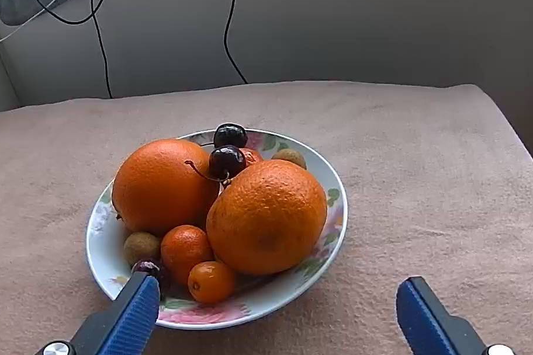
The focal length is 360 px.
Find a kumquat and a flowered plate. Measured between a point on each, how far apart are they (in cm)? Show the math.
Kumquat: pixel (212, 281), depth ≈ 18.9 cm
Flowered plate: pixel (301, 283), depth ≈ 19.0 cm
Difference in the image plane ≈ 4.8 cm
Depth difference = 19.0 - 18.9 = 0.1 cm
Straight-line distance = √(difference in the image plane² + depth difference²) = √(4.8² + 0.1²) = 4.8 cm
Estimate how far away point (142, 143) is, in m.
0.355
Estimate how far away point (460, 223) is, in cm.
24.9
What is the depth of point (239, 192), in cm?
19.4
